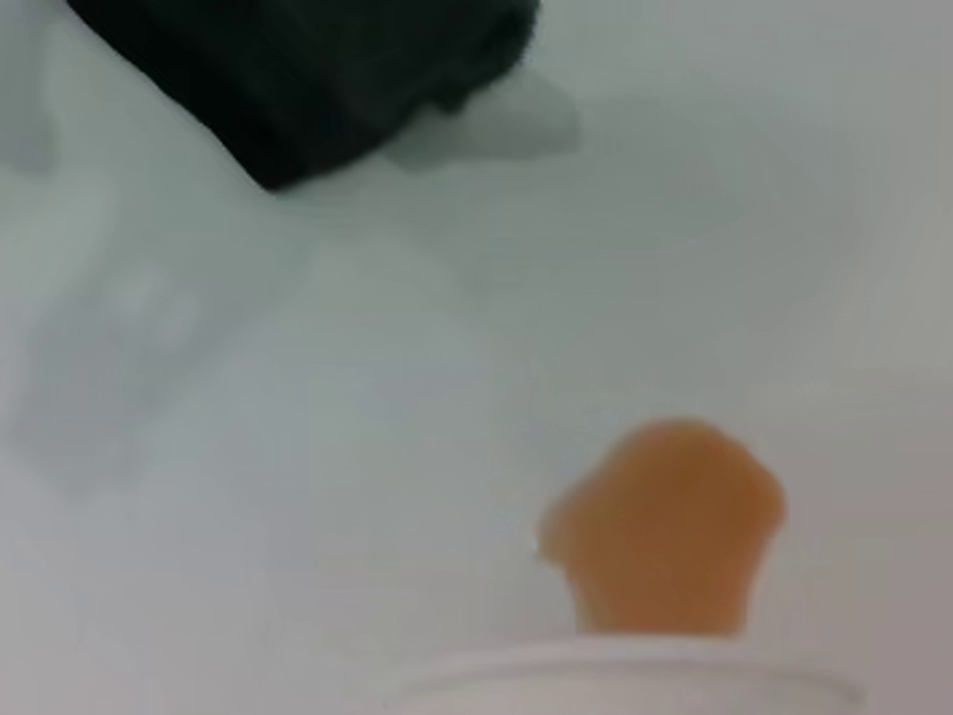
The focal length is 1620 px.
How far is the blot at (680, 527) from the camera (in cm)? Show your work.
Actual size ≈ 4.3 cm
Edge pixels: (542, 527), (777, 527)
Size in pixels = 777 - 542 = 235 px
Depth = focal length × actual size / size in pixels = 1620 × 4.3 / 235 = 29.6 cm
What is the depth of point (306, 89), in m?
0.34
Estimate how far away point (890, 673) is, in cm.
28.1
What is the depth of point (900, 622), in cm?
28.6
